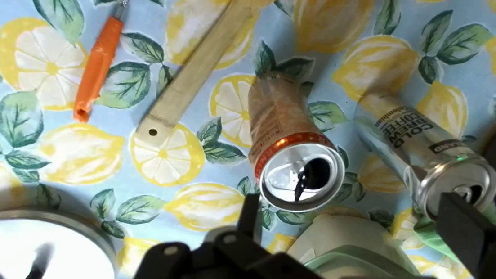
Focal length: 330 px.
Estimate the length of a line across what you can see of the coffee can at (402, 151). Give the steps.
Actual size ≈ 14.9 cm
Endpoints: (355, 117), (485, 211)
Size in the image = sqrt((485 - 355)^2 + (211 - 117)^2) = 160 px
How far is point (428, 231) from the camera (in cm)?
42.3
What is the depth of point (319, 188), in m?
0.21
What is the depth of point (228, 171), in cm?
36.2
